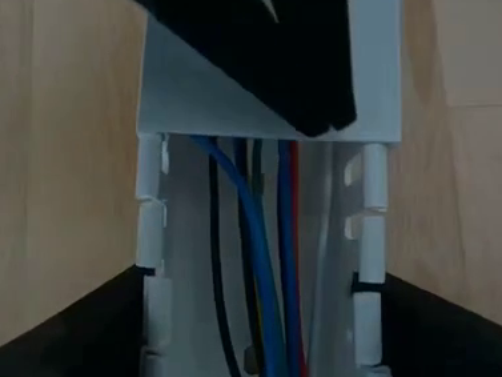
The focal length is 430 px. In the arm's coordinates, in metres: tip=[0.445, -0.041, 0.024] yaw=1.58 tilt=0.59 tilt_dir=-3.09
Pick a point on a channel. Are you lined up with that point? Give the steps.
Channel: pixel (151, 227)
Spot straight below the gripper: (253, 279)
Gap right in the picture ≈ -0.022 m
Gap up in the picture ≈ 0.009 m
Picture right, in the arm's axes = (cos(yaw), sin(yaw)) = (cos(1.58), sin(1.58)) = (-0.009, 1.000)
Picture up, in the arm's axes = (-sin(yaw), cos(yaw)) = (-1.000, -0.009)
Move = gap right * picture right + gap up * picture up = -0.022 * (-0.009, 1.000) + 0.009 * (-1.000, -0.009) = (-0.009, -0.022) m
Goal = tip + move = (0.445, -0.041) + (-0.009, -0.022) = (0.436, -0.063) m
Distance to move = sqrt((-0.009)^2 + (-0.022)^2) = 0.024 m
Lined up (within 0.02 m)? 0.024 >= 0.02, so no
